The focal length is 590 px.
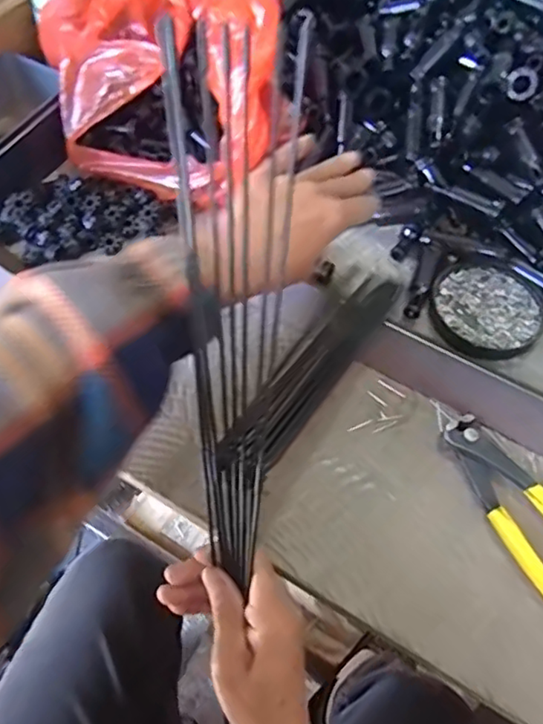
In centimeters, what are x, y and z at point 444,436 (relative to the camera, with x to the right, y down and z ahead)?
(11.7, 5.1, 41.5)

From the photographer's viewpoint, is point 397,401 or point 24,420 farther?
point 397,401

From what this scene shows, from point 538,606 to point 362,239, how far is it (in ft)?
1.02

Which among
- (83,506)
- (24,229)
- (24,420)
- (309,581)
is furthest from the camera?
(24,229)

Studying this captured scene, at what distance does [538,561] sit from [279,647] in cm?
16.8

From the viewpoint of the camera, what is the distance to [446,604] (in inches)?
14.53

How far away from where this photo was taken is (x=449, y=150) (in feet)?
1.77

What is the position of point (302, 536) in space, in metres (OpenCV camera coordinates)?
(0.019, 0.113, 0.385)

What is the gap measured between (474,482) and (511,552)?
4.8 cm

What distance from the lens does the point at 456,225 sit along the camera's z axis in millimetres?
543

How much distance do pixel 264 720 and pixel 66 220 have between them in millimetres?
406

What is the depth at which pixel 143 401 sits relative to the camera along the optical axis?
12.59 inches

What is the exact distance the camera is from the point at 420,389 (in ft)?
1.52

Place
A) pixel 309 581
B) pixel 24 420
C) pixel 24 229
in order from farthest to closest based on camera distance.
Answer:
pixel 24 229 > pixel 309 581 > pixel 24 420

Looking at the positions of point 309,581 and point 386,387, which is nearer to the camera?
point 309,581

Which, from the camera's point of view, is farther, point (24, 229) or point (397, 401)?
point (24, 229)

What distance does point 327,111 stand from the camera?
0.54 m

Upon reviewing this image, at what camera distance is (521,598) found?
37.2cm

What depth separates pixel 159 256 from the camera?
0.32m

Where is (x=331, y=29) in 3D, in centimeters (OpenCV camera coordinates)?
(5.7, -32.4, 58.0)

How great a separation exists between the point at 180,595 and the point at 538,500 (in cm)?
23.9

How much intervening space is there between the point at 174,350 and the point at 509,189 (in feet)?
1.14

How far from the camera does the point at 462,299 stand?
1.596 ft
